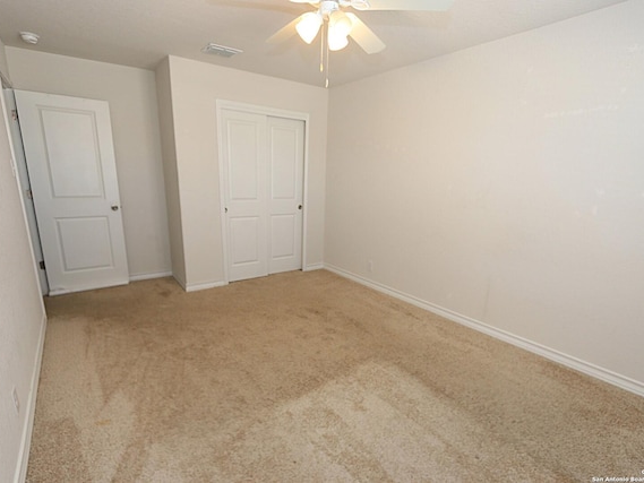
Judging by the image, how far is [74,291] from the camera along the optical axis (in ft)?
11.5

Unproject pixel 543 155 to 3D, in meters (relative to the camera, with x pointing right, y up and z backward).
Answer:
(1.63, 0.63, -2.30)

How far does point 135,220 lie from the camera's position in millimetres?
3782

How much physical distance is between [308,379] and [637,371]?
85.2 inches

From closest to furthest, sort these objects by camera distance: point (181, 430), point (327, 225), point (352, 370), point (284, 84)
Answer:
point (181, 430), point (352, 370), point (284, 84), point (327, 225)

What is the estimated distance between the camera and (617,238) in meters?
2.04

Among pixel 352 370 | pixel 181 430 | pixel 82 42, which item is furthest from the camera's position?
pixel 82 42

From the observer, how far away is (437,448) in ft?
5.32

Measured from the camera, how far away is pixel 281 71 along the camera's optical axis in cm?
345

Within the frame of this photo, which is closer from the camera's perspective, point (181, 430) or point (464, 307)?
point (181, 430)

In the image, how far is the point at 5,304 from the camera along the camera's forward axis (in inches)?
63.8

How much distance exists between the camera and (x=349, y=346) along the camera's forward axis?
255 cm

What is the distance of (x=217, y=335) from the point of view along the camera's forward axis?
2677mm

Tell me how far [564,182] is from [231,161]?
317cm

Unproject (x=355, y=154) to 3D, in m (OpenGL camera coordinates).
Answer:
(0.41, 1.06, -3.84)

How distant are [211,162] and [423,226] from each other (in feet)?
7.82

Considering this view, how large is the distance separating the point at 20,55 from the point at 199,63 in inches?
62.4

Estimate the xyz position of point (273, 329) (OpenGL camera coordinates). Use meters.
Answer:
(-0.43, -0.78, -2.80)

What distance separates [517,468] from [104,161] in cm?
429

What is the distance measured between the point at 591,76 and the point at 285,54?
7.72ft

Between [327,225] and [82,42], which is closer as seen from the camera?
[82,42]

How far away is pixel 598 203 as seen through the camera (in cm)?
209

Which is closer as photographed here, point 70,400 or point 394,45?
point 70,400
